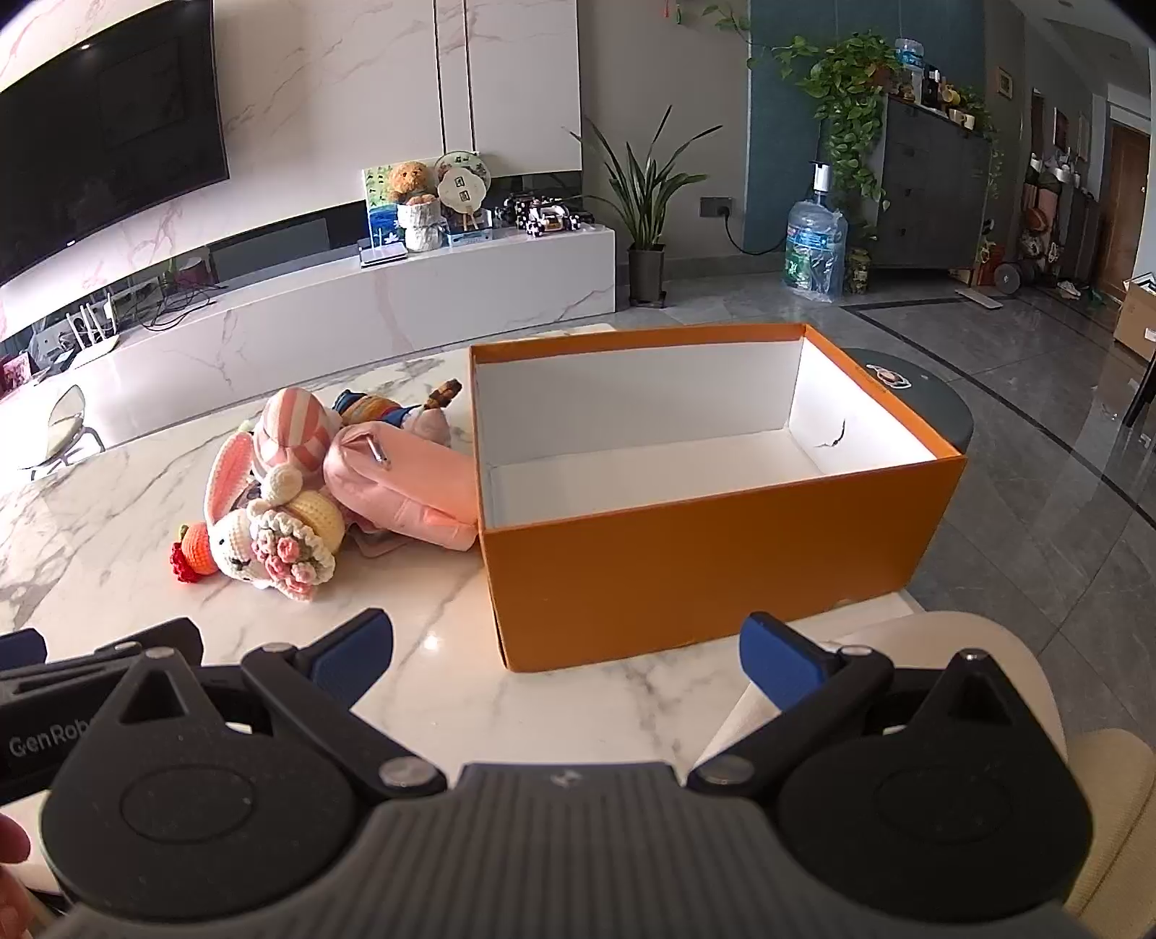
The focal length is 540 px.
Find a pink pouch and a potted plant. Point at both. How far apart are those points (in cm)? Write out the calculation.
Pink pouch: at (419, 490), depth ≈ 35.5 cm
Potted plant: at (644, 187), depth ≈ 165.0 cm
Gap in the image plane ≈ 108.9 cm
Depth gap = 165.0 - 35.5 = 129.5 cm
Straight-line distance = √(gap in the image plane² + depth gap²) = √(108.9² + 129.5²) = 169.2 cm
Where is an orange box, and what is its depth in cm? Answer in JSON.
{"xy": [668, 484], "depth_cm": 43.5}
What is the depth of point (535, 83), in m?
1.45
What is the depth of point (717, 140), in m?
1.82
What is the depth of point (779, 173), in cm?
197.6
